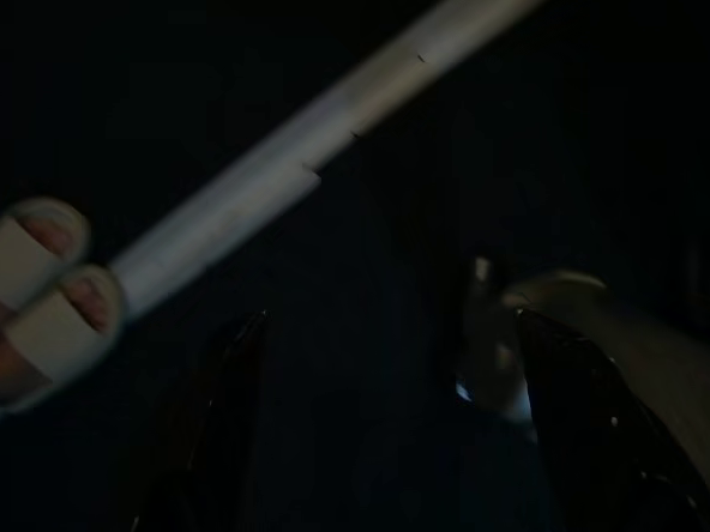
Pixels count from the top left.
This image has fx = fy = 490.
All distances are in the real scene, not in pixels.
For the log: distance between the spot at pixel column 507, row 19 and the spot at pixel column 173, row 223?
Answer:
It's about 46.1 cm.
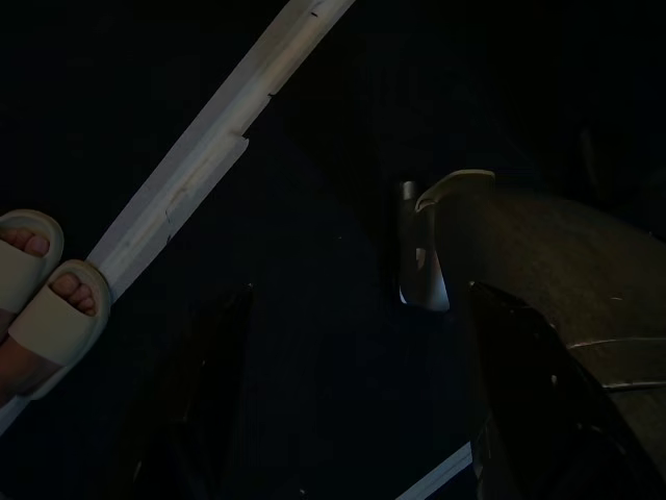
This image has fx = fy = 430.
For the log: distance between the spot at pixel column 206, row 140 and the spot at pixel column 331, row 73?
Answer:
It's about 18.7 cm.
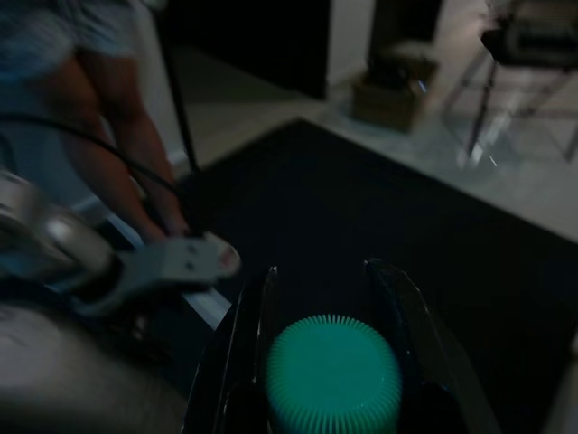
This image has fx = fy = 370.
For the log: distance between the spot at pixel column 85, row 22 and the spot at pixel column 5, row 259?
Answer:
It's about 66.6 cm.
